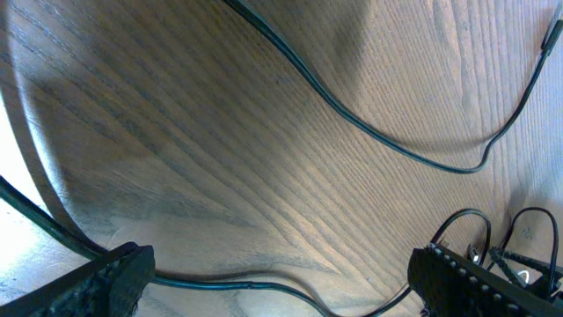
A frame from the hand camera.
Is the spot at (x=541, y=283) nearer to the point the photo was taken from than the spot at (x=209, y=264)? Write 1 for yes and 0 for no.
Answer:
0
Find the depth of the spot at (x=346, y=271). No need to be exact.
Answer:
24 cm
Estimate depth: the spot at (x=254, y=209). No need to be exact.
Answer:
17 cm
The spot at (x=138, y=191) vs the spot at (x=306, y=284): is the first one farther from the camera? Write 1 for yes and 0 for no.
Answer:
0
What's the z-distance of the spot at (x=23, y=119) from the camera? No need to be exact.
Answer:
10 cm
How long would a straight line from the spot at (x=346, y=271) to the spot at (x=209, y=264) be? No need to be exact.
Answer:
13 cm
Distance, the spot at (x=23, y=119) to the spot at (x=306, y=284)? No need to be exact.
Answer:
20 cm
